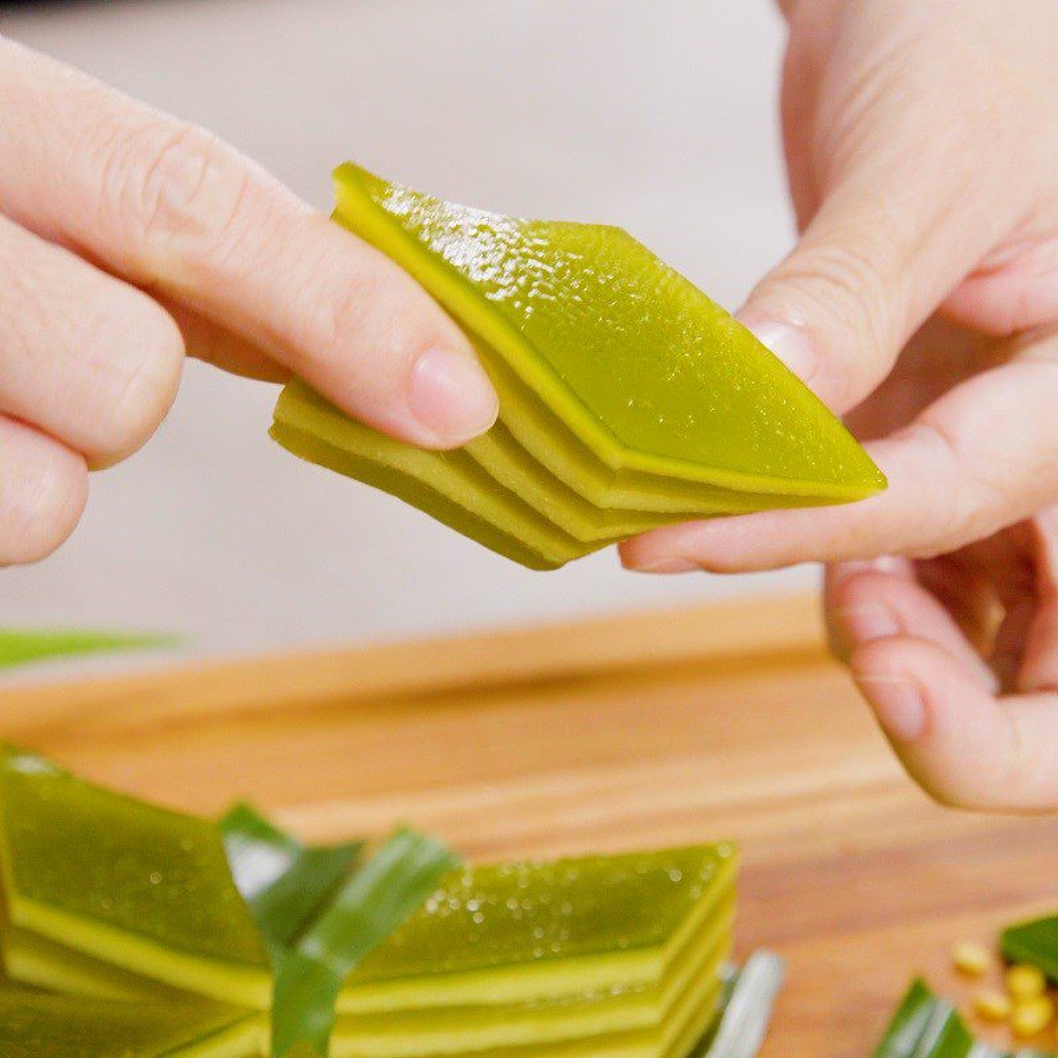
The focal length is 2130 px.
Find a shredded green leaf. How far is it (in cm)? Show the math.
Location: (282, 874)
Opposite edges: (228, 813), (316, 913)
Span in the image = √((316 - 228)² + (913 - 813)²) = 133 px
True span ≈ 1.8 cm
Depth = focal length · true span / span in the image = 2130 · 1.8 / 133 = 28.8 cm
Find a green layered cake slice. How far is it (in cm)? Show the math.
Location: (579, 388)
Opposite edges: (336, 218), (876, 488)
Span in the image = √((876 - 336)² + (488 - 218)²) = 604 px
True span ≈ 5.6 cm
Depth = focal length · true span / span in the image = 2130 · 5.6 / 604 = 19.7 cm
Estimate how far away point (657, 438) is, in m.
0.19
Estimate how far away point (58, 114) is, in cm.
20.1
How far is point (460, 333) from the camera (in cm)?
19.4
